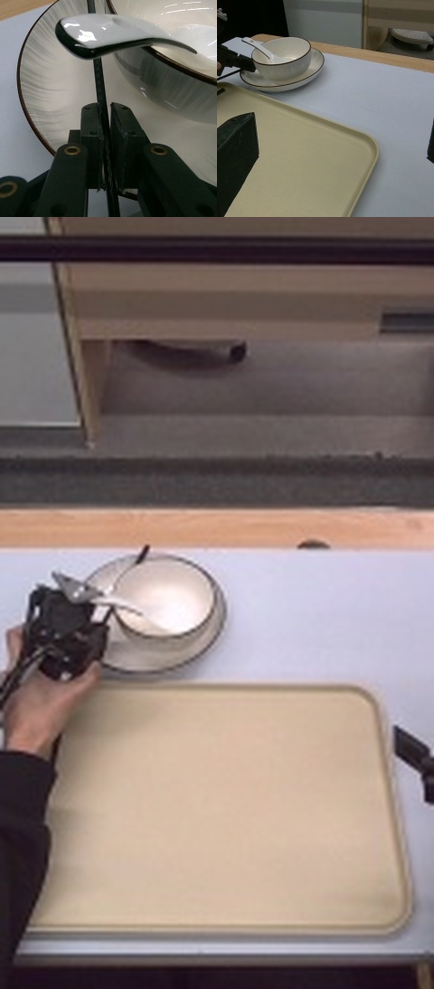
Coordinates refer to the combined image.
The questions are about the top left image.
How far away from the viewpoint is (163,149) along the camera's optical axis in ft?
0.238

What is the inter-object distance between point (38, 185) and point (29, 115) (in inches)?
2.10

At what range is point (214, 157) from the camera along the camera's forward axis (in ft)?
0.389

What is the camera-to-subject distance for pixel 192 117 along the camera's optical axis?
9.5 cm

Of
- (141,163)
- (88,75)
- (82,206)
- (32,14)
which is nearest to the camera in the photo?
(82,206)

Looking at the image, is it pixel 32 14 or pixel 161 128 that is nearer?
pixel 161 128

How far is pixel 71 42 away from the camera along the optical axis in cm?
5.1

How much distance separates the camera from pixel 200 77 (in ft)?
0.228

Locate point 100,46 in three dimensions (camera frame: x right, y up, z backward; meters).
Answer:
(-0.002, 0.017, -0.053)

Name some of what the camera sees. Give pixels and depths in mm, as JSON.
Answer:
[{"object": "glossy white ceramic spoon", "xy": [118, 36], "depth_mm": 58}, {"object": "matching shiny plate", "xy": [50, 98], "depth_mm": 130}]

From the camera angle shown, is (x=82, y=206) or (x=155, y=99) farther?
(x=155, y=99)

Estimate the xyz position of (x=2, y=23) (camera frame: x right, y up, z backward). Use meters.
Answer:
(-0.110, 0.089, -0.191)

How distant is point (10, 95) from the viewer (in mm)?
149

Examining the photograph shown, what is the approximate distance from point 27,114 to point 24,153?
1.46 inches

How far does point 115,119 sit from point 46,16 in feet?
0.360

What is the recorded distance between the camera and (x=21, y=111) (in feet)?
0.467

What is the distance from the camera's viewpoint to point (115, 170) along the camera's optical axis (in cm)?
8.4

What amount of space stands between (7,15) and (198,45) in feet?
0.708
